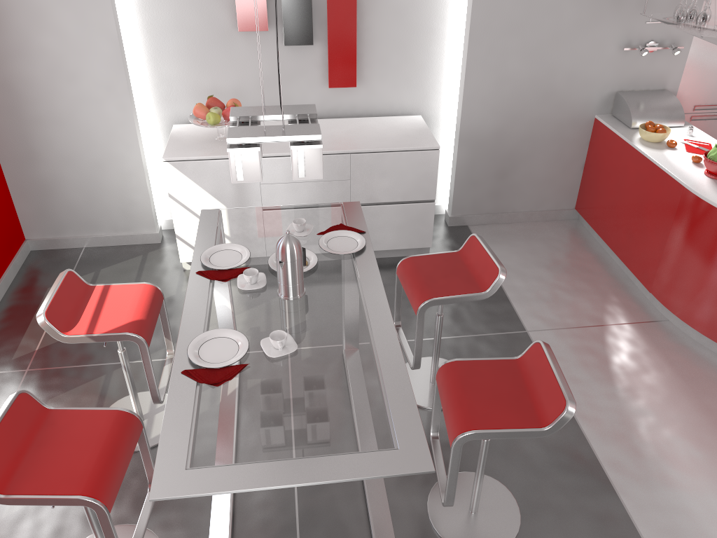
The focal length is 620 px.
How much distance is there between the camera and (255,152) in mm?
1982

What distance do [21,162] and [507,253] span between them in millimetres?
3534

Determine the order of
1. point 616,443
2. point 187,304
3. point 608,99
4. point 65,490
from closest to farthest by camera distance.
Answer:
point 65,490 → point 187,304 → point 616,443 → point 608,99

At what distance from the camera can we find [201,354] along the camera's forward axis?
2.19m

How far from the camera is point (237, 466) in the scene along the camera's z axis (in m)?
1.79

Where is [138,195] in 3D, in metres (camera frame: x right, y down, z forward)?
(-1.61, -0.54, 4.55)

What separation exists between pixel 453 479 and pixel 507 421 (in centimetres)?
32

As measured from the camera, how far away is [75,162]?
4.36 m

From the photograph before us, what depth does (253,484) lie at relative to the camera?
68.4 inches

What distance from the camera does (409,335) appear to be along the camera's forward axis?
12.6ft

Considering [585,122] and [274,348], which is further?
[585,122]

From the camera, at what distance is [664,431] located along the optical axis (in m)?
3.21

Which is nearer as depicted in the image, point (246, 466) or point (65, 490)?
point (246, 466)

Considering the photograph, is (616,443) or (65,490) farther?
(616,443)

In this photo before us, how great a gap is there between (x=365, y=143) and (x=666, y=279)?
2.11 meters

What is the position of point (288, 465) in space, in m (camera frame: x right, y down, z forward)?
(-0.20, 0.57, 1.79)

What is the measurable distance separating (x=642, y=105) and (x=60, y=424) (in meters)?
4.18

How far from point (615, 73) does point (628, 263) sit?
1391 millimetres

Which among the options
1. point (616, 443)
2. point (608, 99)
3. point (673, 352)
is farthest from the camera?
point (608, 99)

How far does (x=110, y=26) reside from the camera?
3.91 m

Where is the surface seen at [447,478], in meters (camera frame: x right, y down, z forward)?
(0.34, 0.80, 2.38)

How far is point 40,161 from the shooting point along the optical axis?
4324 millimetres

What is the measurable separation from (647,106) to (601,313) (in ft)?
5.14
